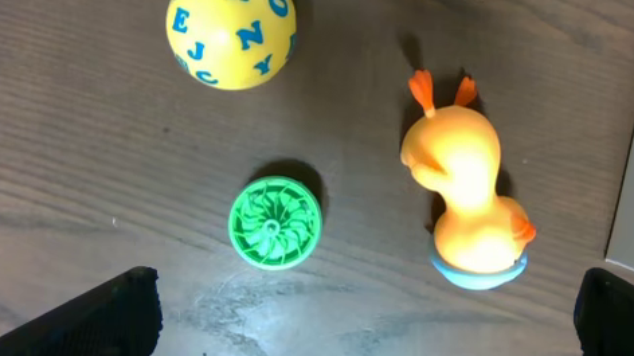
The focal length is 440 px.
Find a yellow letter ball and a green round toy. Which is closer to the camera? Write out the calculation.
Yellow letter ball: at (231, 24), depth ≈ 20.3 cm
Green round toy: at (274, 220), depth ≈ 23.9 cm
Compare the depths: 20.3 < 23.9
Answer: yellow letter ball
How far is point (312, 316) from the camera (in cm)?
26.5
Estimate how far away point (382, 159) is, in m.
0.271
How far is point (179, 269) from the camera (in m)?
0.260
